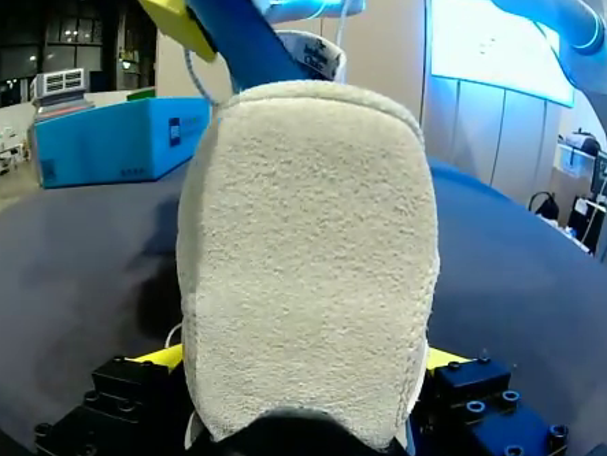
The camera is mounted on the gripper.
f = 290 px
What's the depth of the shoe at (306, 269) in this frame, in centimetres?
Depth: 6.5 centimetres.

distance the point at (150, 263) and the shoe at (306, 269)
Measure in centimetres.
Around 19.9 centimetres, point to point.

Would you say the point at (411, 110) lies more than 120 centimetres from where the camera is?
Yes.

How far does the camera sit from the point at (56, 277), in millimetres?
About 181 millimetres from the camera.

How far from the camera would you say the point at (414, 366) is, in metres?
Looks like 0.065 metres.

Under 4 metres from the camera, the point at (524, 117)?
Yes.

